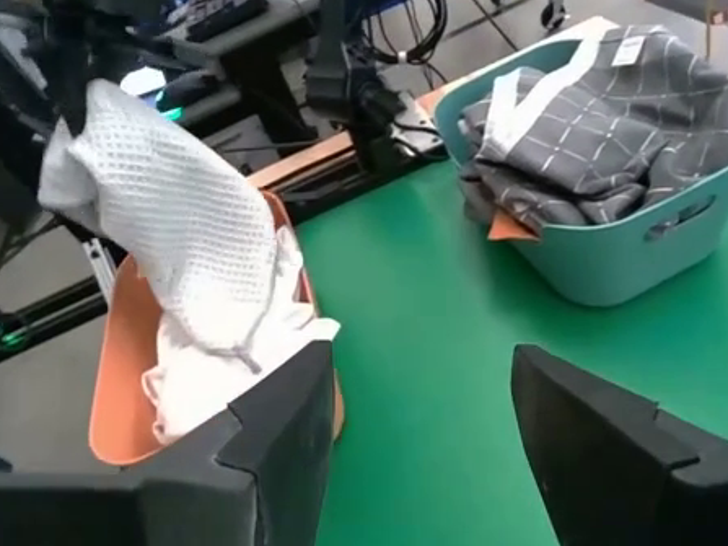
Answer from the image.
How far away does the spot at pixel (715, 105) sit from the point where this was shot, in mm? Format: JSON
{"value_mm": 404}
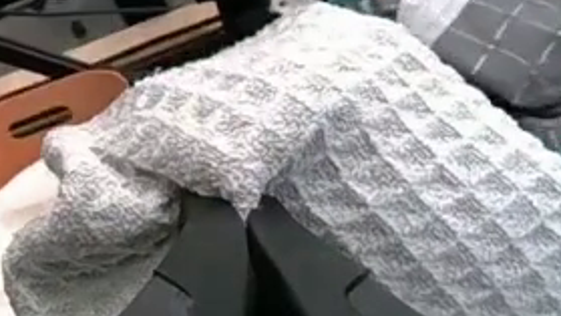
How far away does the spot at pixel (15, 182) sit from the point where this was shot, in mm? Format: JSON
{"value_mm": 493}
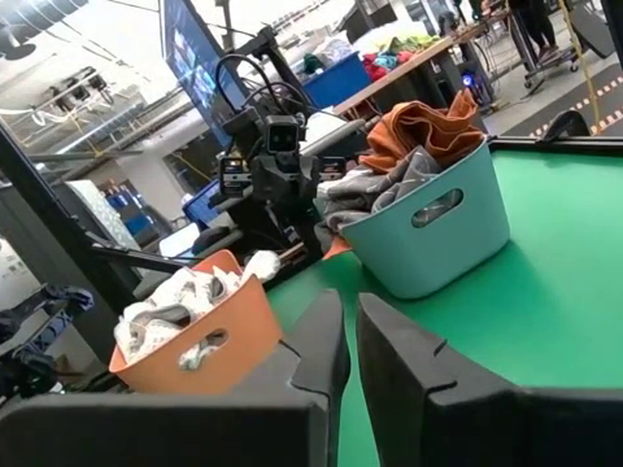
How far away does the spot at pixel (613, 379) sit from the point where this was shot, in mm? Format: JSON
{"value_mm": 261}
